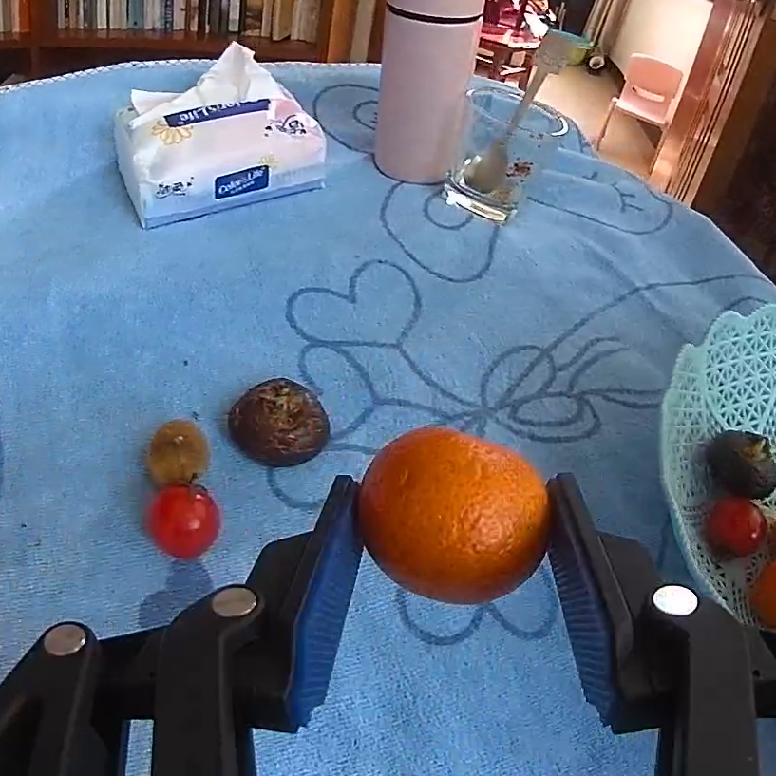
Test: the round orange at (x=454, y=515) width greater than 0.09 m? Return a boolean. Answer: False
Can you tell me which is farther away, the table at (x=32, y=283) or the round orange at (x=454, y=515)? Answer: The table.
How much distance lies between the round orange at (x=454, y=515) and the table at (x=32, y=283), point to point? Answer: 283 mm.
